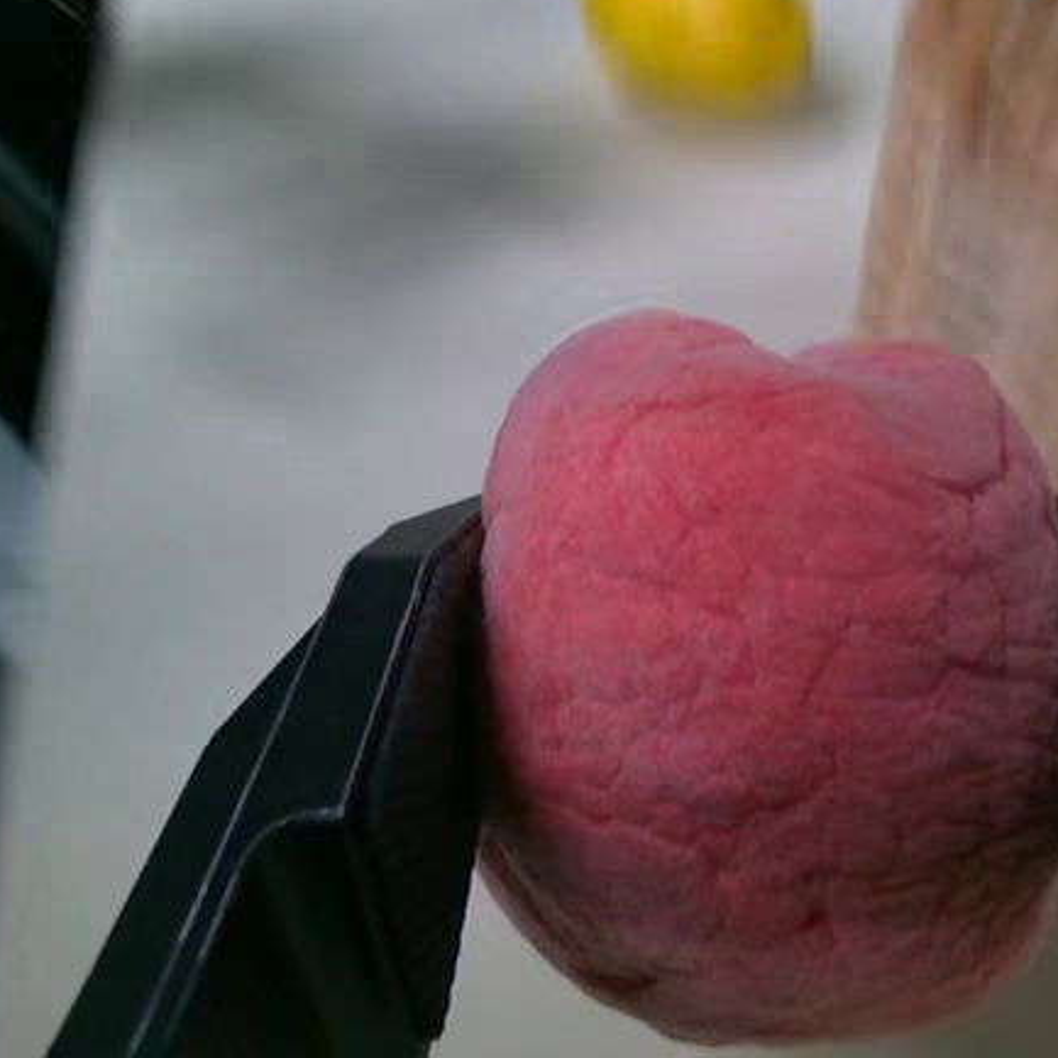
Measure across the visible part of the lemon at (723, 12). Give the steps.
Physical size ≈ 6.6 cm
Edge pixels: (587, 12), (807, 12)
Apparent size = 807 - 587 = 220 px
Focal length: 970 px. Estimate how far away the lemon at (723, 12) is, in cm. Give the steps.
Depth = focal length * physical size / apparent size = 970 * 6.6 / 220 = 29.1 cm
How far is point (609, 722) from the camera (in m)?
0.068
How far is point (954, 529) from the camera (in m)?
0.071
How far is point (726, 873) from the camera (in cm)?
6.7
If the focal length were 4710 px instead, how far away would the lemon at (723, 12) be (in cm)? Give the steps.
Depth = focal length * physical size / apparent size = 4710 * 6.6 / 220 = 141.3 cm
